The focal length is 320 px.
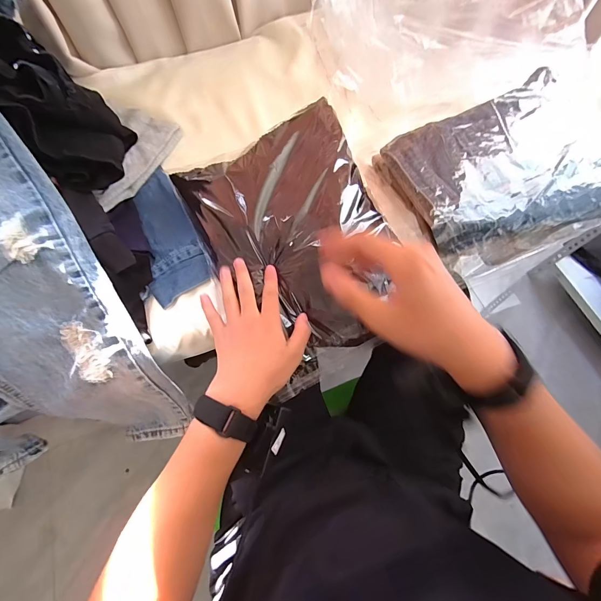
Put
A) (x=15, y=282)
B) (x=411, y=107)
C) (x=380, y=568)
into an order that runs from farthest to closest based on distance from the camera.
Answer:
(x=411, y=107) → (x=15, y=282) → (x=380, y=568)

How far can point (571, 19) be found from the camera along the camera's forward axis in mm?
598

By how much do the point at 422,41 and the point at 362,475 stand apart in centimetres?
70.0

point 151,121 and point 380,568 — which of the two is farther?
point 151,121

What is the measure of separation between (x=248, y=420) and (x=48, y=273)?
28.4 centimetres

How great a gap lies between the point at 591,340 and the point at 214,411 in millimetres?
1326

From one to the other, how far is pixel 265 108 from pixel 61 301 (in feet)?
1.512

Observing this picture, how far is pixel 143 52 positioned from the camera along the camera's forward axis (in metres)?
0.637

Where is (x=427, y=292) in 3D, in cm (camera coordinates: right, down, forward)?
(9.0, -0.6, 22.7)

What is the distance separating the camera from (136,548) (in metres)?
0.277

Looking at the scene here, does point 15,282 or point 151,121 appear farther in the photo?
point 151,121

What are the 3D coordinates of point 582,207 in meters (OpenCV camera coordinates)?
(0.381, -0.126, 0.430)

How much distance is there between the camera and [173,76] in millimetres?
629

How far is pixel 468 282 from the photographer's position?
1245mm

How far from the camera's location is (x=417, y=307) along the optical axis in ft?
0.751

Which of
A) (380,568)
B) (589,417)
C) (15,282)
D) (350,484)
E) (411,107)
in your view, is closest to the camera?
(380,568)

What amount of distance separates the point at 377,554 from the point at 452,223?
0.377 m

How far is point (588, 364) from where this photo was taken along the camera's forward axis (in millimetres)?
1078

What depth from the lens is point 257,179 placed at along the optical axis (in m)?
0.433

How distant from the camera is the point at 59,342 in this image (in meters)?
0.376

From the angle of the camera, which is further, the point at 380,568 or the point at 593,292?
the point at 593,292

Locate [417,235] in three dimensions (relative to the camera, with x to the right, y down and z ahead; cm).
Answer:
(17.1, -9.5, 46.6)

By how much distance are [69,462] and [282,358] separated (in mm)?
1150
